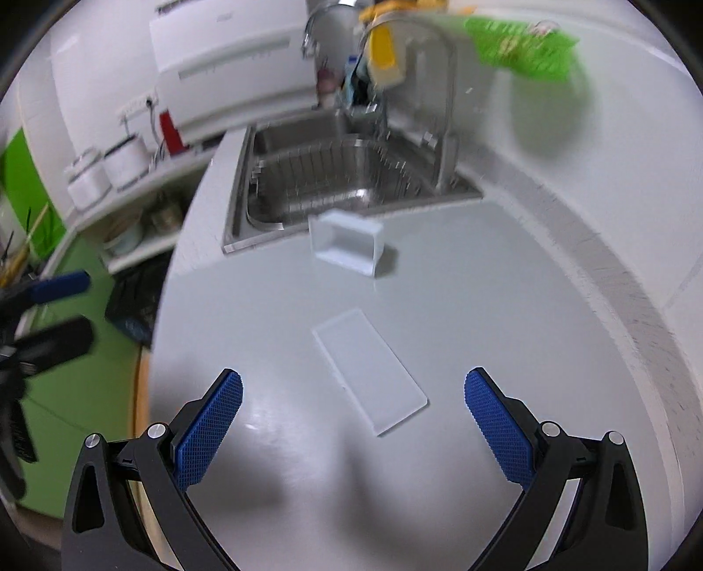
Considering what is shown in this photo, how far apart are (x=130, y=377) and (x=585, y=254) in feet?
5.68

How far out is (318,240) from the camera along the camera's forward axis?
295 mm

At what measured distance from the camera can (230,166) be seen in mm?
532

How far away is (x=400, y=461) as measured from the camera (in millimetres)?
171

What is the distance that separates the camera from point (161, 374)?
0.729ft

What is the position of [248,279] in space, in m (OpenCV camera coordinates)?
(-0.122, -0.023, 0.294)

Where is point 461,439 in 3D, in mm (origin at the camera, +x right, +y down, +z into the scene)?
(82, 108, 176)

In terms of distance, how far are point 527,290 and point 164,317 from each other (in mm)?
423

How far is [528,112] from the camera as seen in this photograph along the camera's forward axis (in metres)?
0.26

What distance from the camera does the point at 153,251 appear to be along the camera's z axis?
3.477 feet

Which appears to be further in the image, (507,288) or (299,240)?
(299,240)

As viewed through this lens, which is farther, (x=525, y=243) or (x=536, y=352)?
(x=525, y=243)

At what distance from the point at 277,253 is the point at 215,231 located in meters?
0.13

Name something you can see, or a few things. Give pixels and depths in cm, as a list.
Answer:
- white plastic box [348,243]: 28.4 cm

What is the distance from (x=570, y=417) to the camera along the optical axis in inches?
6.55

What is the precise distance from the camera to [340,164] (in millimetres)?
597

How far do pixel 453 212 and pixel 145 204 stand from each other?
1.54 metres

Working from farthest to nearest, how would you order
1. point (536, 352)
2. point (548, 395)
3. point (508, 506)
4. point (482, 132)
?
point (482, 132)
point (536, 352)
point (548, 395)
point (508, 506)
